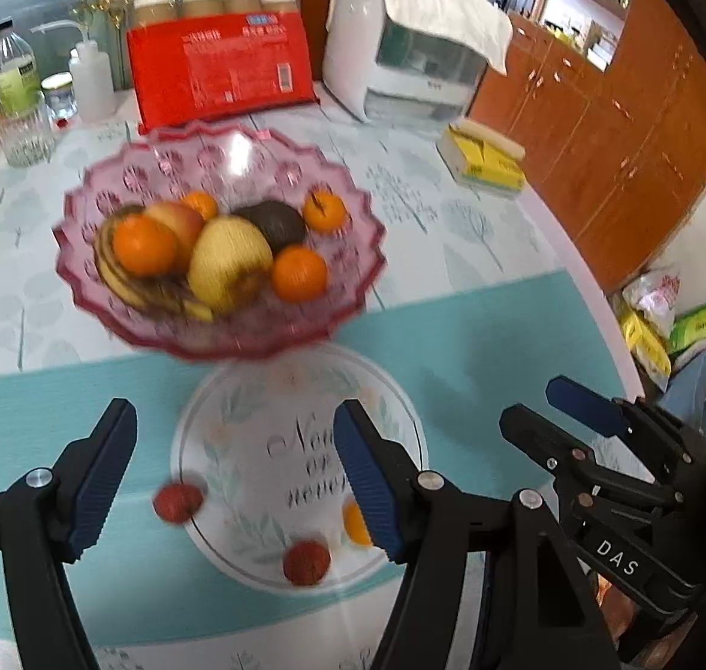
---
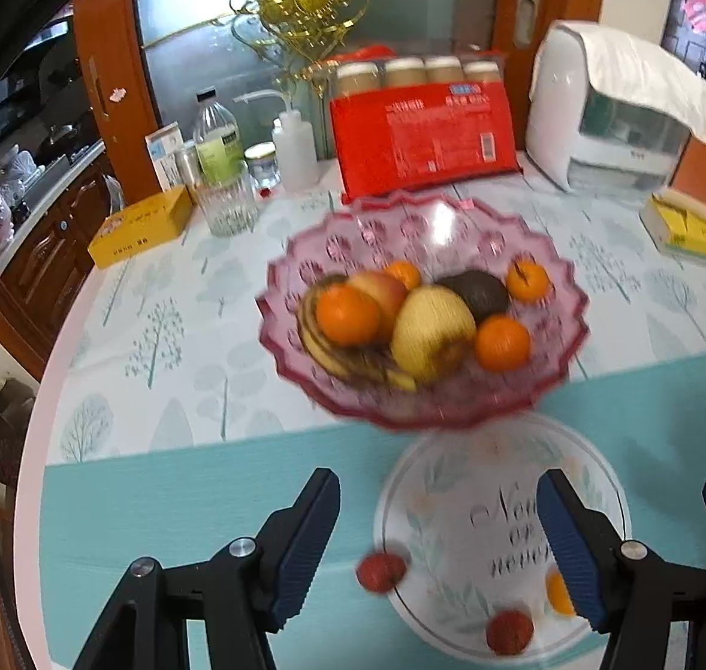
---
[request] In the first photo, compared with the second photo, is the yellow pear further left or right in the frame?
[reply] left
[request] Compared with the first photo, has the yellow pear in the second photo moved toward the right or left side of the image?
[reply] right
